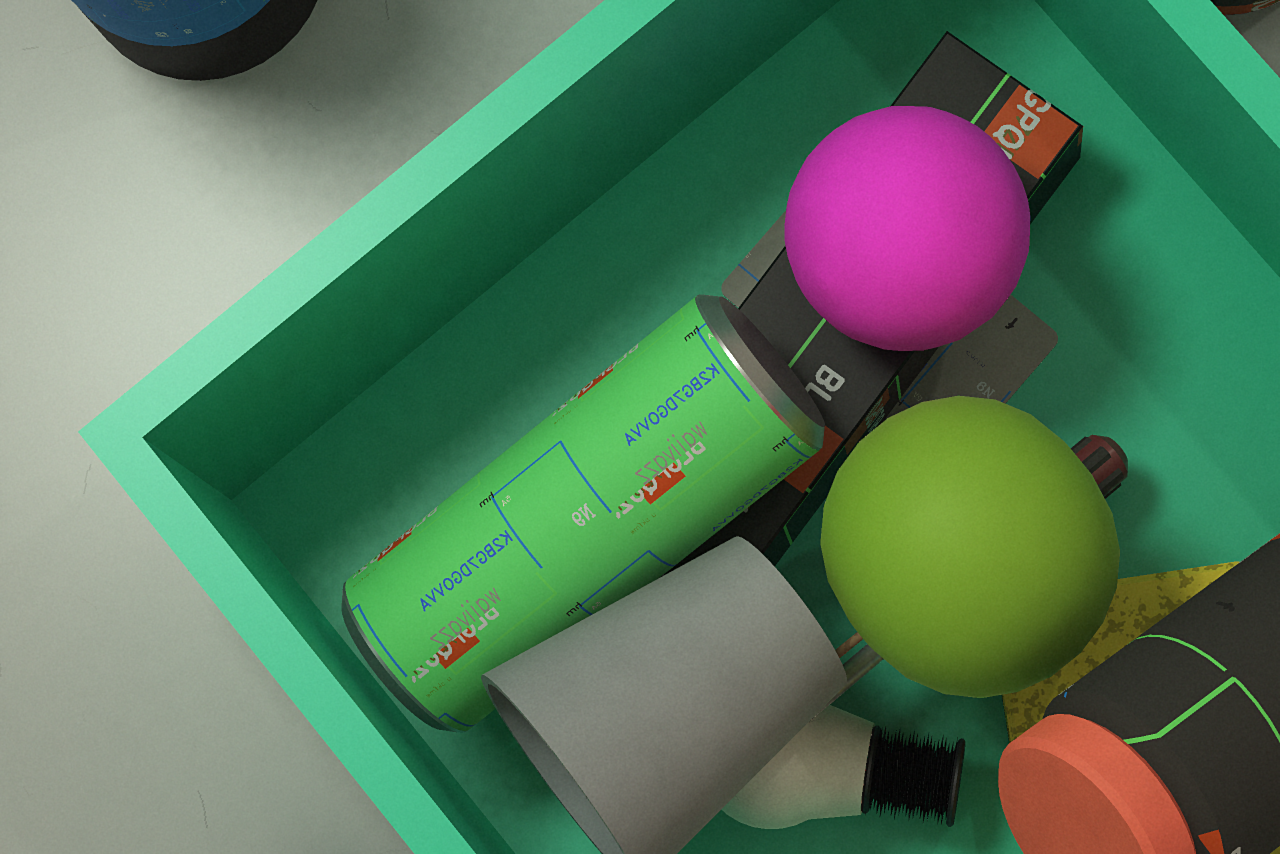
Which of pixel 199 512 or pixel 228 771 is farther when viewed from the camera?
pixel 228 771

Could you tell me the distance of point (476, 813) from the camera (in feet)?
3.46

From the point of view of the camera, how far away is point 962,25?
109.9 centimetres

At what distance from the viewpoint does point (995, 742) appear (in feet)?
3.49

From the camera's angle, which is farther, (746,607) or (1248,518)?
(1248,518)

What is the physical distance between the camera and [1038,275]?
42.70 inches

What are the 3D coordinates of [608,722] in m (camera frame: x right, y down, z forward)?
(-0.008, 0.076, 0.961)

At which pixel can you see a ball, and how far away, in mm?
[907, 228], 982 mm

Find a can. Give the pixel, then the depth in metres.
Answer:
(582,509), 0.989 metres

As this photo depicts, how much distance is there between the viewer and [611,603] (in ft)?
3.30

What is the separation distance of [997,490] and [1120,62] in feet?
0.53

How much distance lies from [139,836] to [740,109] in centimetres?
27.6

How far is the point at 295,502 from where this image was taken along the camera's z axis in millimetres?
1094

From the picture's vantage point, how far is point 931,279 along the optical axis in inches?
38.82

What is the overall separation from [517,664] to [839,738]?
0.345 ft

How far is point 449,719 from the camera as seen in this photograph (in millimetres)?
1010

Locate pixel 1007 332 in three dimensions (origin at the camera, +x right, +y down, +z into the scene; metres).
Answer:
(0.106, -0.027, 1.082)

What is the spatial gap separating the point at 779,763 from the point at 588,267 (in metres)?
0.17
